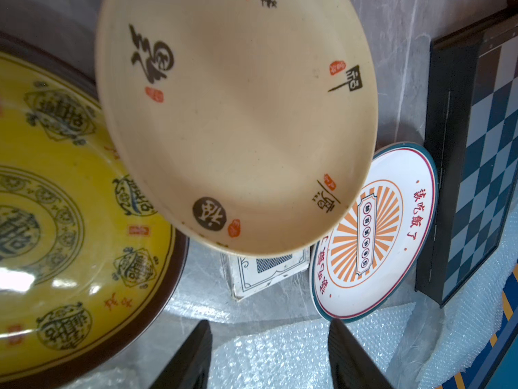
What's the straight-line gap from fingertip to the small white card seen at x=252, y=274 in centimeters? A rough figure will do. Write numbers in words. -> Six centimetres
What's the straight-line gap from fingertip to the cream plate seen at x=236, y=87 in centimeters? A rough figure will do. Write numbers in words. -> Eleven centimetres
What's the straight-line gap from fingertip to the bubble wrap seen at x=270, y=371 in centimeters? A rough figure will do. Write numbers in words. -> Eighteen centimetres
